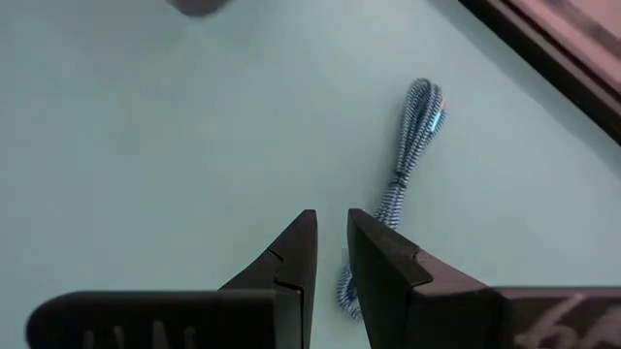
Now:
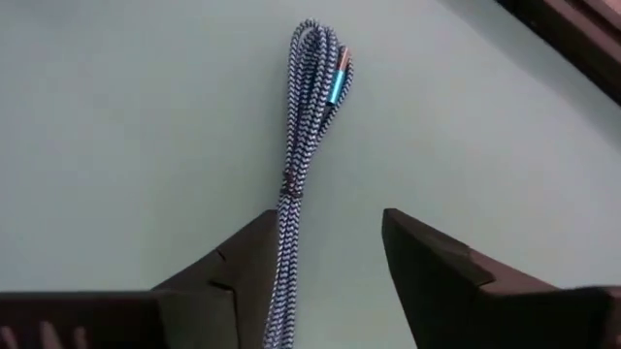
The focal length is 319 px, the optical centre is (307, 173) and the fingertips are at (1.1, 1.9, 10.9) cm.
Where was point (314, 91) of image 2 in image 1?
[423, 121]
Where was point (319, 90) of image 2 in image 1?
[427, 121]
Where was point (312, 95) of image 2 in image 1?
[421, 124]
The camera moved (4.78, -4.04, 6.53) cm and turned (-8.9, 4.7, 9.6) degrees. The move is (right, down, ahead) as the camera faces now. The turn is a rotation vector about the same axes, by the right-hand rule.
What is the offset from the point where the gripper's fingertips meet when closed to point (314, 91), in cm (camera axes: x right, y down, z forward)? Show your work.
Match in image 1: (423, 121)
Lens distortion: small
Without the rotation = (423, 121) rotated by (8.9, -4.7, -9.6) degrees = (384, 53)
Disparity in x = 384 - 314 = 70 px
Pixels from centre = 384 - 307 = 77 px
Depth = (focal length × move right - pixels from centre × move ahead) / disparity = (319 × 4.78 - 77 × 6.53) / 70 = (1524.82 - 502.81) / 70 = 1022.01 / 70 = 14.6 cm
Right of the camera = (x - centre x) × depth / focal length = (314 - 307) × 14.6 / 319 = 0.3 cm
Down from the camera = (y - centre y) × depth / focal length = (91 - 173) × 14.6 / 319 = -3.8 cm
From the fingertips = (right, down, depth) - fingertips = (0.3, -3.8, 14.6) - (1.1, 1.9, 10.9) = (-0.8, -5.7, 3.7) cm
Between the fingers? no
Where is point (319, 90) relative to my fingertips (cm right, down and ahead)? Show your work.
Match in image 1: (427, 121)
Lens distortion: small
Without the rotation = (427, 121) rotated by (8.9, -4.7, -9.6) degrees = (388, 53)
Disparity in x = 388 - 319 = 69 px
Pixels from centre = 388 - 307 = 81 px
Depth = (focal length × move right - pixels from centre × move ahead) / disparity = (319 × 4.78 - 81 × 6.53) / 69 = (1524.82 - 528.93) / 69 = 995.89 / 69 = 14.4 cm
Right of the camera = (x - centre x) × depth / focal length = (319 - 307) × 14.4 / 319 = 0.5 cm
Down from the camera = (y - centre y) × depth / focal length = (90 - 173) × 14.4 / 319 = -3.7 cm
From the fingertips = (right, down, depth) - fingertips = (0.5, -3.7, 14.4) - (1.1, 1.9, 10.9) = (-0.6, -5.6, 3.5) cm
Between the fingers? no
